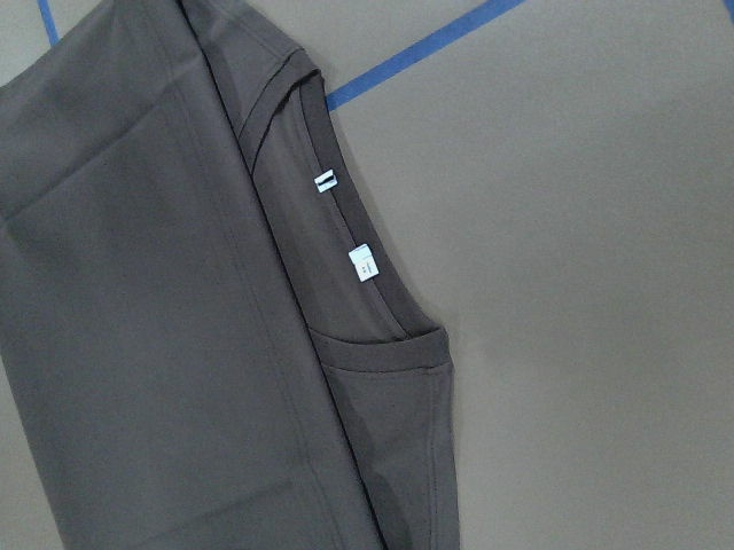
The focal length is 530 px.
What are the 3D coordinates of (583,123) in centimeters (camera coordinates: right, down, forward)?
(10.5, -7.3, 25.9)

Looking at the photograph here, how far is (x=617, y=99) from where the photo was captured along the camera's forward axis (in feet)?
0.827

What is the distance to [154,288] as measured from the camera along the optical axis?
1.220ft

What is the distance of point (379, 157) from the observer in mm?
302

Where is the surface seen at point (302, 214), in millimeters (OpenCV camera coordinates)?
(-40, -36, 323)

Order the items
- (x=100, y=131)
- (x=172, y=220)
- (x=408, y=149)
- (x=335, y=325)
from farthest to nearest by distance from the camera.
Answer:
1. (x=100, y=131)
2. (x=172, y=220)
3. (x=335, y=325)
4. (x=408, y=149)

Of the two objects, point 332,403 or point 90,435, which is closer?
point 332,403

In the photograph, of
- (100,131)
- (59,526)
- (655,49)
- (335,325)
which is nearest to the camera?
(655,49)

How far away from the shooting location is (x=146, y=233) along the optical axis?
373 mm

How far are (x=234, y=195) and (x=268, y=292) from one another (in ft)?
0.221

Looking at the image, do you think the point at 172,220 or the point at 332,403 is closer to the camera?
the point at 332,403

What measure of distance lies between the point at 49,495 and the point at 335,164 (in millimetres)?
358

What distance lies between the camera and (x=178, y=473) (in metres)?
0.369

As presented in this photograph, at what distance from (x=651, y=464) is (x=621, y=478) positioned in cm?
1.6

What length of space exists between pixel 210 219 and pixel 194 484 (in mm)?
181

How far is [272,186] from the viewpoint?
33.1 cm

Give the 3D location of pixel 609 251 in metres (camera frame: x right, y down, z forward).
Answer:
(0.116, -0.011, 0.256)

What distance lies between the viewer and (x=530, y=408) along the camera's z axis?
0.274m

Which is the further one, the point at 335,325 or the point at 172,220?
the point at 172,220

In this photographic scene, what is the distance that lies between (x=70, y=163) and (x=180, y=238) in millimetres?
123

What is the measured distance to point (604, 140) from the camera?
0.255 meters

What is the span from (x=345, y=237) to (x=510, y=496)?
0.549 feet

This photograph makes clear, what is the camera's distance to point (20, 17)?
0.421 m
